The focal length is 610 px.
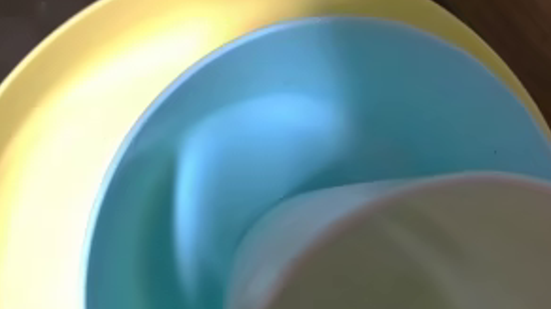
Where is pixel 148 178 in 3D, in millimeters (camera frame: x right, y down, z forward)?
(-31, 6, 148)

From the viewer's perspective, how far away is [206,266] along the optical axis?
0.545ft

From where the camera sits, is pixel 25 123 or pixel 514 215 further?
pixel 25 123

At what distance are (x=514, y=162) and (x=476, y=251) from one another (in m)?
0.047

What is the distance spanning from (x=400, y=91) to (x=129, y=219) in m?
0.077

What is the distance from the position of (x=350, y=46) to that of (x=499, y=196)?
0.171ft

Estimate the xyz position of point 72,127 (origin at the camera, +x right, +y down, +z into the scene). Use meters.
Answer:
(-0.053, -0.007, 0.156)

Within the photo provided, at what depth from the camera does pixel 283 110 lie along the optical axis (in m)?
0.167

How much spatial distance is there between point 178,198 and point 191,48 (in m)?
0.041

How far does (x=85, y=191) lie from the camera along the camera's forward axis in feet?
0.516

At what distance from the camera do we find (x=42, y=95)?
0.494ft

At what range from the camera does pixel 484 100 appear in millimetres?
160

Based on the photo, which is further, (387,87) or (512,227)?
(387,87)

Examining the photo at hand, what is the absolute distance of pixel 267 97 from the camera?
0.163m

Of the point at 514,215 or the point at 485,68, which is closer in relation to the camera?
the point at 514,215

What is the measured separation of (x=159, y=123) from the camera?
0.135 metres

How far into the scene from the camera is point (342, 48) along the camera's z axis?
0.490ft

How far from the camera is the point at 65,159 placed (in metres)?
0.155

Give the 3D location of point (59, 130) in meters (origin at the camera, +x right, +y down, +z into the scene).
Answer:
(-0.056, -0.006, 0.155)
